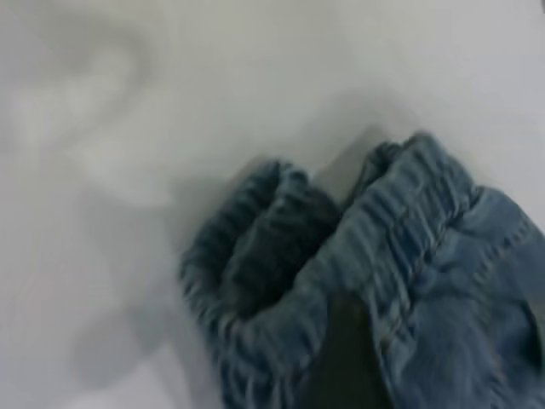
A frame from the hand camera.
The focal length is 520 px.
camera to the spot at (492,142) distance pls
I need it in millimeters. Reply in plain English. -> Close to 317 millimeters.
Which is closer to where the photo was taken from, the spot at (433,62) or the spot at (123,273)? Reply in plain English. -> the spot at (123,273)
distance camera the spot at (114,353)
I need it in millimeters. Reply in plain English. -> Depth: 181 millimeters.
Is the spot at (48,133) nearer to the camera than the spot at (226,172), or the other way round? Reply in plain English. -> The spot at (48,133) is nearer the lens.
Distance of the spot at (20,48) from the lens, in millimeters? Reply in plain English. -> Looks like 158 millimeters.
